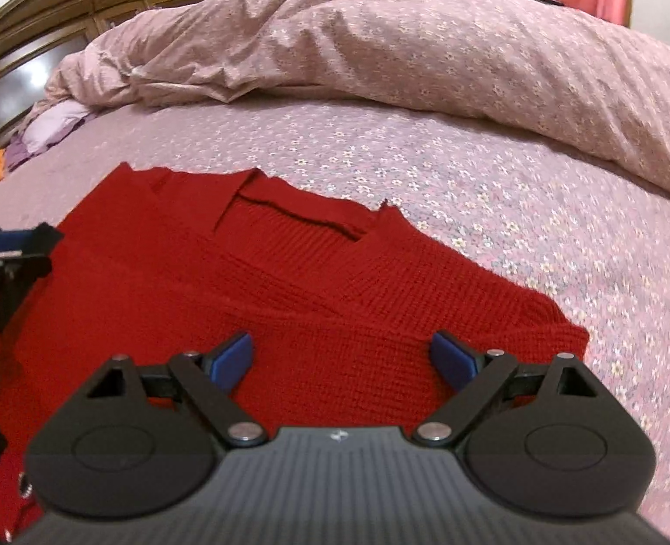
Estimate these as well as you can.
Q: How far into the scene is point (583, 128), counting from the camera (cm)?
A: 28.1
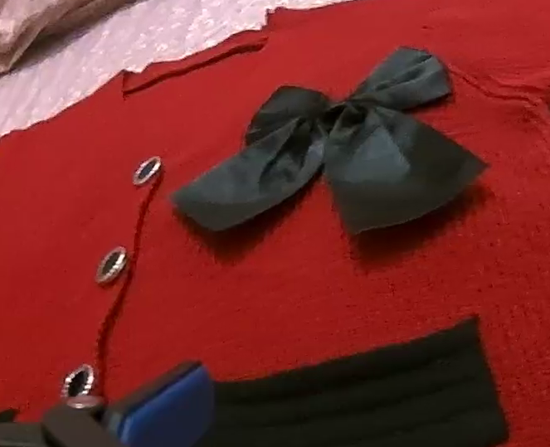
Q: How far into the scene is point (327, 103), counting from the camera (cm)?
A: 32.9
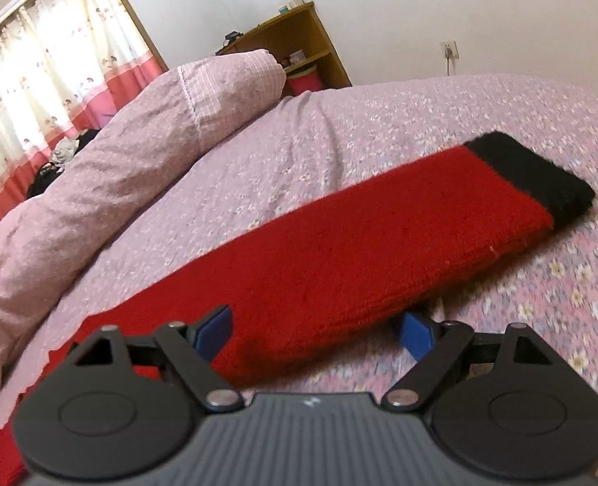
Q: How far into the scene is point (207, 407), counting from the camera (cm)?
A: 5.4
